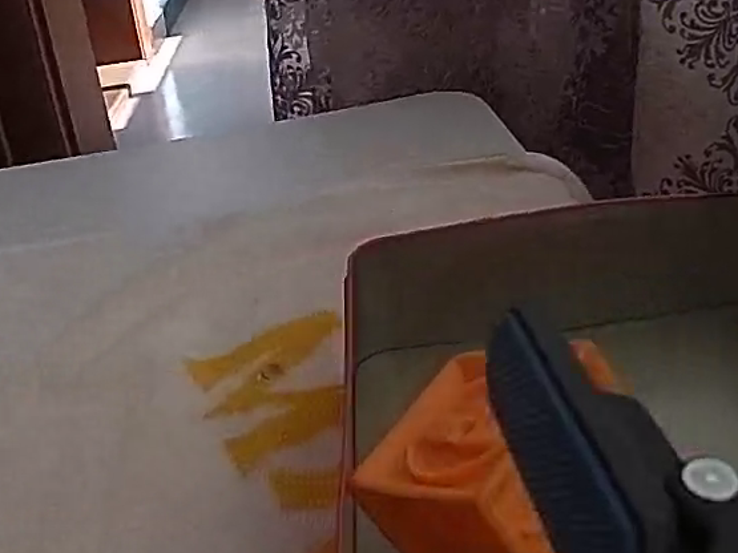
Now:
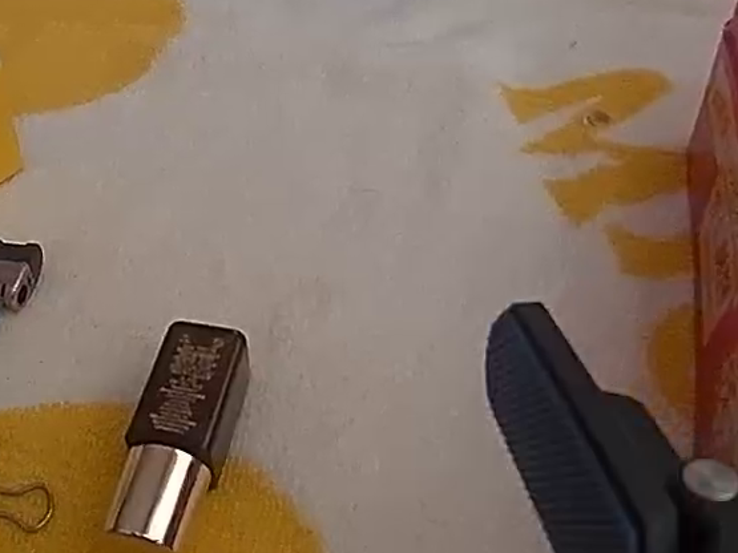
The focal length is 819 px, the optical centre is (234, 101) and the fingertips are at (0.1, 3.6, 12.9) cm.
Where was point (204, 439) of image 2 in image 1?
out of view
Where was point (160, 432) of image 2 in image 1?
out of view
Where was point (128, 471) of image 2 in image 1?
out of view
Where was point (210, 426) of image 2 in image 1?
out of view
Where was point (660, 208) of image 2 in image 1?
[322, 443]
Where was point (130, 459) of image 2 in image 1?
out of view
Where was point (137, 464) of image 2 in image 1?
out of view
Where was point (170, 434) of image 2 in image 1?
out of view
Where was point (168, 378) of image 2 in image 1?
out of view
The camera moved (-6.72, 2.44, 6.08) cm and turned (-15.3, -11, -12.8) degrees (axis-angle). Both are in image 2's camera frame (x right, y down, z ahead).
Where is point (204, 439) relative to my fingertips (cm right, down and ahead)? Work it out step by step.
Match in image 1: out of view, so can't triangulate
Depth by eye ~ 16.4 cm
Right of the camera ~ -0.6 cm
Down from the camera ~ 7.2 cm
Offset = (right, down, depth) - fingertips = (-0.6, 7.2, 16.4) - (0.1, 3.6, 12.9) = (-0.7, 3.6, 3.5) cm
If I closed now, would that point be between the fingertips? no
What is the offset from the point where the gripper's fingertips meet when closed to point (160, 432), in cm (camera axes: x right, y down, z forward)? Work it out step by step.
Match in image 1: out of view, so can't triangulate
Depth by eye ~ 16.6 cm
Right of the camera ~ -1.6 cm
Down from the camera ~ 7.2 cm
Offset = (right, down, depth) - fingertips = (-1.6, 7.2, 16.6) - (0.1, 3.6, 12.9) = (-1.7, 3.6, 3.7) cm
If I closed now, would that point be between the fingertips? no
